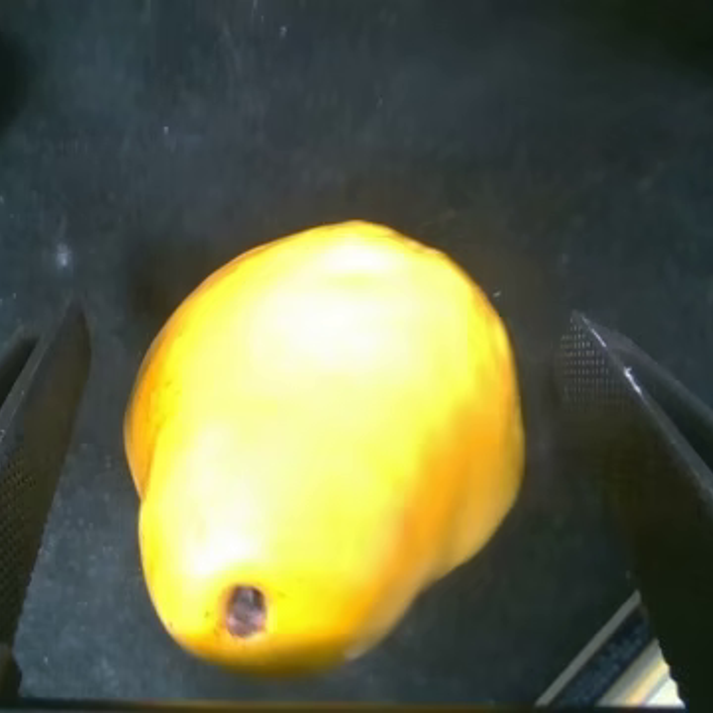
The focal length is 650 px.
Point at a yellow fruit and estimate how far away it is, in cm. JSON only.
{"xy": [323, 428], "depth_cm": 7.6}
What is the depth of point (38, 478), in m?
0.102
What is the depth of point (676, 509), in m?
0.088
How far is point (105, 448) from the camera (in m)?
0.145
